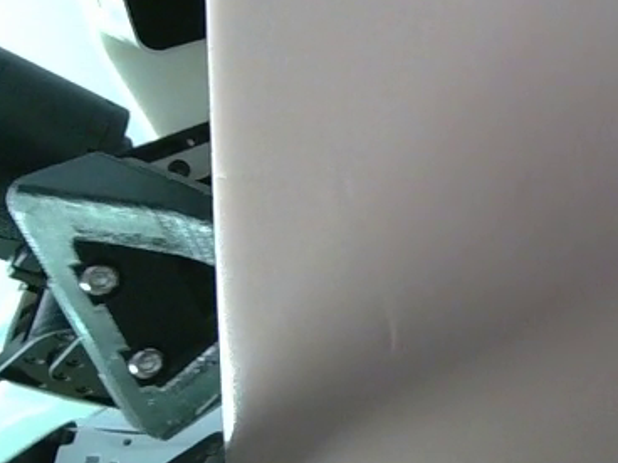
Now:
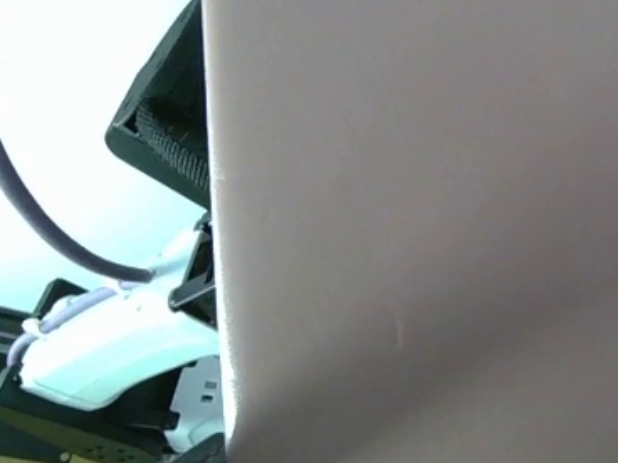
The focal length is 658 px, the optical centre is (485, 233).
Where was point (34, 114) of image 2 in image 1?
out of view
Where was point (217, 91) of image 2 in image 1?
moved
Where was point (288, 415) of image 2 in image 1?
moved
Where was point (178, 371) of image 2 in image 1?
[53, 447]
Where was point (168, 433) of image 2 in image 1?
out of view
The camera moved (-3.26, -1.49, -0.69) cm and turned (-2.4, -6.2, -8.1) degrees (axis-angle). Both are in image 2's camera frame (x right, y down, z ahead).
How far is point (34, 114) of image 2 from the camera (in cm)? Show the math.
Same point in image 1: out of view, so can't triangulate
Estimated depth: about 78.4 cm
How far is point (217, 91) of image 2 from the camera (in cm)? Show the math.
Same point in image 1: it moved, so can't triangulate
Estimated depth: about 7.8 cm
